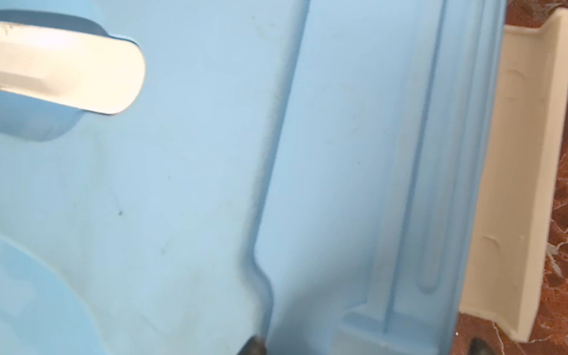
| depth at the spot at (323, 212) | 9.7 cm. |
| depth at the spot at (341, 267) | 9.1 cm. |
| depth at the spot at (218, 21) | 12.4 cm. |
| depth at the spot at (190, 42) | 12.8 cm. |
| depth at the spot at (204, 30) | 12.6 cm. |
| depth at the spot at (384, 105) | 9.0 cm. |
